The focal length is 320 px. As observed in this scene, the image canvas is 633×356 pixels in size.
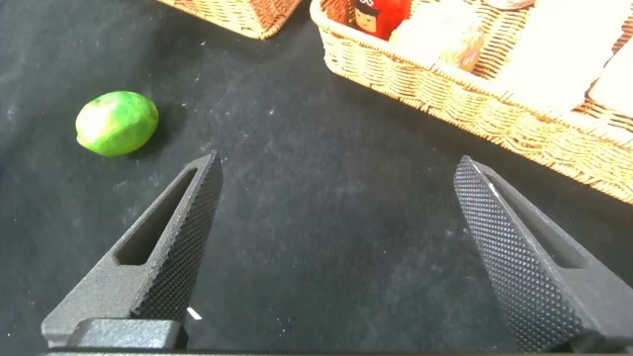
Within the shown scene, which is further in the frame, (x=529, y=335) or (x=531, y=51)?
(x=531, y=51)

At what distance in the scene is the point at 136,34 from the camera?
455mm

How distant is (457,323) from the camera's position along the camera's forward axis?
0.23 metres

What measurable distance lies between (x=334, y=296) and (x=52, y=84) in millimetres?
496

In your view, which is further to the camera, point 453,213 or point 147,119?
point 147,119

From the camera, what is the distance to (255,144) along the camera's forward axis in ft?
1.10

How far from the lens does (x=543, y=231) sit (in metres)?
0.09

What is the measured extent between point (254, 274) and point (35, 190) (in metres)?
0.31

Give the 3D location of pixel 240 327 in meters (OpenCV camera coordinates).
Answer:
(-0.062, 0.124, 0.271)

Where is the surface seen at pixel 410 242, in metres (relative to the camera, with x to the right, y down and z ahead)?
(0.079, 0.050, 0.263)

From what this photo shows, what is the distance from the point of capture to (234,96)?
36.8cm

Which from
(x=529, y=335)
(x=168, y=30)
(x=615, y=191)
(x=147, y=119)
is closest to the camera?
(x=529, y=335)

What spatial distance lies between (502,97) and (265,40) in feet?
0.91

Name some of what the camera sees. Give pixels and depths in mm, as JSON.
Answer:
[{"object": "fruit", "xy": [117, 123], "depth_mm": 327}]

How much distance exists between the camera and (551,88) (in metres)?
0.24

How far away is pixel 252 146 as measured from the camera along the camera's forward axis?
0.34 m

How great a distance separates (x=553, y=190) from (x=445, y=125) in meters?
0.10

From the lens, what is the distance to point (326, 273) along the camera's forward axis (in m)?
0.27
